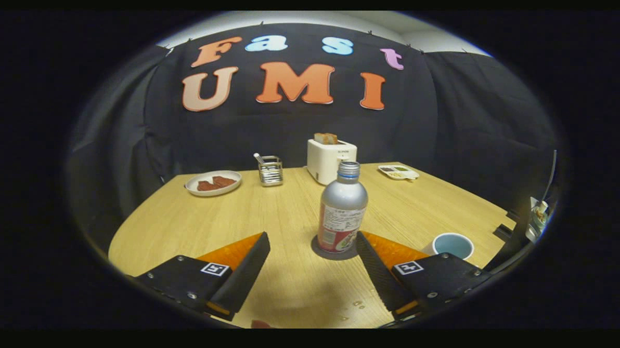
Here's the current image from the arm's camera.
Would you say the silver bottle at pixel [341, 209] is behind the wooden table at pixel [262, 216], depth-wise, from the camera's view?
no
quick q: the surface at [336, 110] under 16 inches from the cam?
no
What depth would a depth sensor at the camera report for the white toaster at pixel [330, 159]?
about 19.4 inches
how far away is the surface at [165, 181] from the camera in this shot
about 23.2 inches
